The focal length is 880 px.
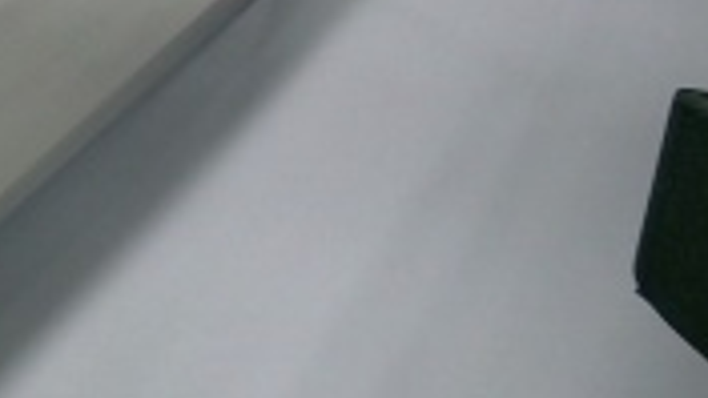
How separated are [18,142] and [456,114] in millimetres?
171

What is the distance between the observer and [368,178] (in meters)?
0.33

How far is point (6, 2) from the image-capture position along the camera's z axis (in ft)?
1.12

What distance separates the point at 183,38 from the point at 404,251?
0.12 meters

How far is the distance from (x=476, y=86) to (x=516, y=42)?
3.6 centimetres

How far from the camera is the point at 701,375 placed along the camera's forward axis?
30.2 centimetres

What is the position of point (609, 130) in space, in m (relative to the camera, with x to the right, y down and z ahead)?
(0.097, -0.028, 0.366)

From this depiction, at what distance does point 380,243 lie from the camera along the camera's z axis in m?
0.31

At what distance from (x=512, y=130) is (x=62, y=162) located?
17.4 cm

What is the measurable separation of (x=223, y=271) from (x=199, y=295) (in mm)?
13

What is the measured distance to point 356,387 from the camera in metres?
0.28

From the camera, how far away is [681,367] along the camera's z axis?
0.993ft

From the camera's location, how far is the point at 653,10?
420mm

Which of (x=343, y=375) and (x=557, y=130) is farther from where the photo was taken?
(x=557, y=130)

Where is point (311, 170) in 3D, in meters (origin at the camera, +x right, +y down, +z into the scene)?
(-0.017, -0.011, 0.329)

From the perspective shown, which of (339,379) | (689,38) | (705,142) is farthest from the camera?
(689,38)

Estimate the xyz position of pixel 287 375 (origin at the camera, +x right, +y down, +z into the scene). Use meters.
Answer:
(-0.021, 0.054, 0.275)

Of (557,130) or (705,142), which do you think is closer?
(705,142)

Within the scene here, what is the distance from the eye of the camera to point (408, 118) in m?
0.35

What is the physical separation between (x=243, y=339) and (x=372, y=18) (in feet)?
0.56

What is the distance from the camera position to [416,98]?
1.187 ft

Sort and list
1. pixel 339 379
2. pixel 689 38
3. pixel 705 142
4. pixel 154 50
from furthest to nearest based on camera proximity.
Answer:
pixel 689 38 → pixel 154 50 → pixel 339 379 → pixel 705 142

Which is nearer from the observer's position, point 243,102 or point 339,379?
point 339,379
